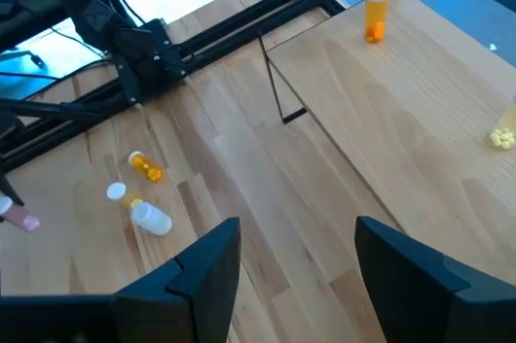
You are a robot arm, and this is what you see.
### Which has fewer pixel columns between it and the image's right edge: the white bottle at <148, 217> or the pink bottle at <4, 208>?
the white bottle

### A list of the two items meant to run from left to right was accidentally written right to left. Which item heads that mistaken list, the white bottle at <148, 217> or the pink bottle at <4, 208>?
the white bottle

